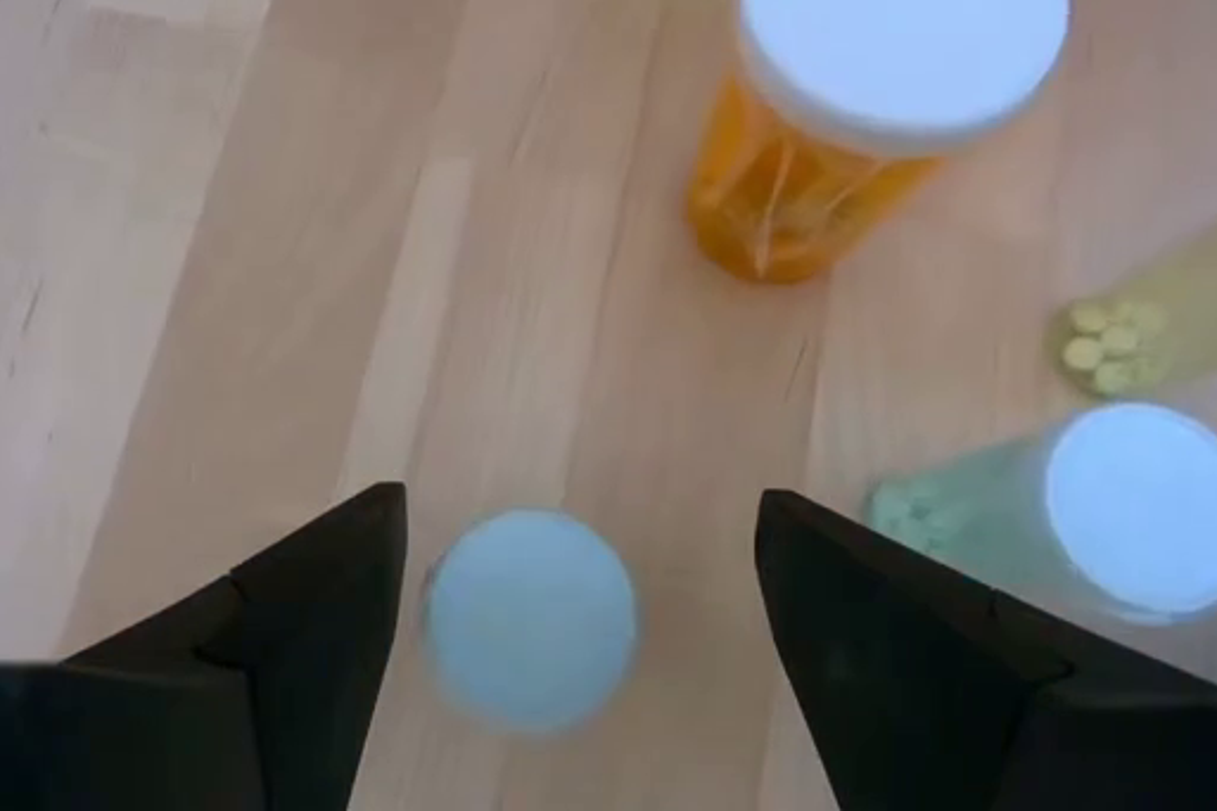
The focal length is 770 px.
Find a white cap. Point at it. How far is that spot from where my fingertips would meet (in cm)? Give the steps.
Where the fingertips would meet: pixel (586, 526), depth: about 11.0 cm
White cap: pixel (900, 48), depth: about 10.4 cm
Forward = object depth - fingertip depth = 10.4 - 11.0 = -0.6 cm
Right of the fingertips: about 4.3 cm
Down from the fingertips: about -6.6 cm
Total distance = sqrt(forward^2 + right^2 + down^2) = sqrt((-0.6)^2 + 4.3^2 + (-6.6)^2) = 7.9 cm
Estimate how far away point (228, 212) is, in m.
0.173
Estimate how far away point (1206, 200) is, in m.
0.170
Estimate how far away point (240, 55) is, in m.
0.184
